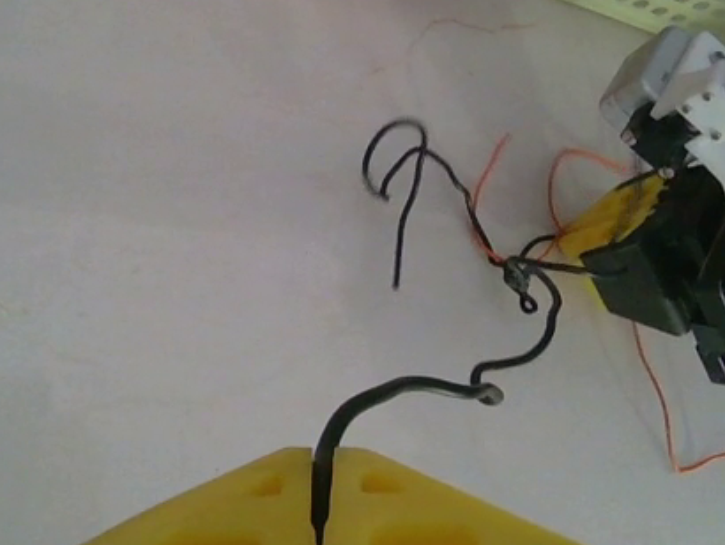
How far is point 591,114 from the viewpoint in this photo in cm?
39.5

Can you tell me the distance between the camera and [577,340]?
0.359 m

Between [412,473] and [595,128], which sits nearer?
[412,473]

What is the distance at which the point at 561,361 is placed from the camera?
0.352m

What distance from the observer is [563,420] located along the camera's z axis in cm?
34.6

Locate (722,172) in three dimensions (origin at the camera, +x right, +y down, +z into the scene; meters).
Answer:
(0.129, -0.036, 0.257)

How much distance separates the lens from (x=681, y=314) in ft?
1.004

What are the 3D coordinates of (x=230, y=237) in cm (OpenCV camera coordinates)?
(-5.5, -1.4, 28.4)

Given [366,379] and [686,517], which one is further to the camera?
[686,517]

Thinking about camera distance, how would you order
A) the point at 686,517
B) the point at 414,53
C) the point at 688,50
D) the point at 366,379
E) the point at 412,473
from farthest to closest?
the point at 686,517 > the point at 414,53 > the point at 366,379 > the point at 688,50 > the point at 412,473

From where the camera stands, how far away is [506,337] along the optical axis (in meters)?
0.340

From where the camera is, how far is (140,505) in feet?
0.822

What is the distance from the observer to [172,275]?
270 mm

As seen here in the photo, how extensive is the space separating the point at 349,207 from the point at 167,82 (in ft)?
0.315

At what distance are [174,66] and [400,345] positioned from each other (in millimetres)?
156

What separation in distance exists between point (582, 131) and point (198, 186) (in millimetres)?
221

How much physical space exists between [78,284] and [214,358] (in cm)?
5.9
